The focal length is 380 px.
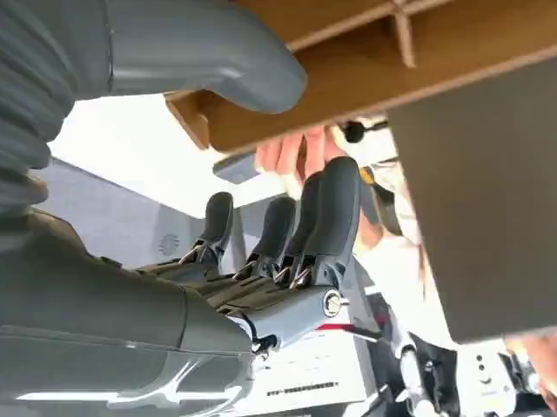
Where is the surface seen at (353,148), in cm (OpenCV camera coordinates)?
(9.5, -7.6, 46.9)

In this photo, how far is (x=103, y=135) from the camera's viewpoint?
15.44 inches

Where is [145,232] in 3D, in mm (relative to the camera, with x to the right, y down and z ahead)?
(-521, 95, 1526)

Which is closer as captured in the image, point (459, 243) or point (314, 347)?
point (459, 243)

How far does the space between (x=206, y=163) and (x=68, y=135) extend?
148mm

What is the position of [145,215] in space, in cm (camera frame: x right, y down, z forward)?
(-52.4, 2.6, 153.4)

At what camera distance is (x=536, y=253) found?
0.691 feet

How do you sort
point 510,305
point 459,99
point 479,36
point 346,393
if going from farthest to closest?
point 346,393 > point 459,99 > point 510,305 > point 479,36

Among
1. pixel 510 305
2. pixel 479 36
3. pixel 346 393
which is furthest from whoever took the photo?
pixel 346 393

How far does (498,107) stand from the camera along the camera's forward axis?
270mm

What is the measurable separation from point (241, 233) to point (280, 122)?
2024 mm

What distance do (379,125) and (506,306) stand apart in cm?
26.0

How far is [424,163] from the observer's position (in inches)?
10.72

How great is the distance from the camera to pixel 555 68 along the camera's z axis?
266 millimetres

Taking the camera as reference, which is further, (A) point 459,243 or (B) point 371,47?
(A) point 459,243

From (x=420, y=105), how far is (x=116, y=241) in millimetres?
1444

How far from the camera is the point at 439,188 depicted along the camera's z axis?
0.257 meters

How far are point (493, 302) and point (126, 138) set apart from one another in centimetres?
36.4

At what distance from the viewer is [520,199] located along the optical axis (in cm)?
23.0

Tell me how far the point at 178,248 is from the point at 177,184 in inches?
41.99

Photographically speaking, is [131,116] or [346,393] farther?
[346,393]

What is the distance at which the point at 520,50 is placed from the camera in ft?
0.456

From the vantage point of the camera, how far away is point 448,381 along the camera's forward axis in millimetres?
1677
